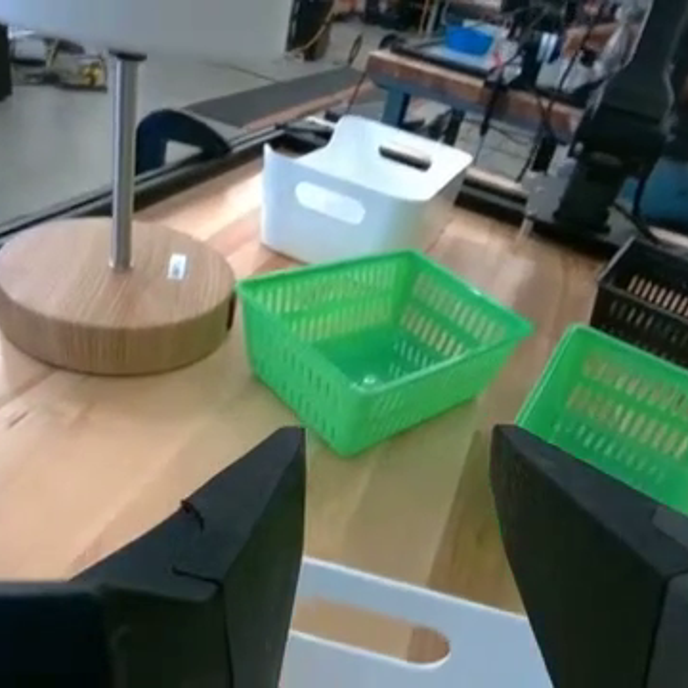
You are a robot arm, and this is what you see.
Q1. Report the depth value at the white basket at (x=352, y=203). Reply in plain English.
A1. It's roughly 474 mm from the lens.

Q2. Exceeds 240 mm in width: the green basket at (x=381, y=343)?
A2. No

Q3. The green basket at (x=381, y=343) and the white basket at (x=352, y=203): distance? Reply in plain English.
A3. approx 114 mm

Q4. Tell me how far into the scene the green basket at (x=381, y=343) sits, measured from the camera. Reply in plain English.
A4. Maybe 441 mm.

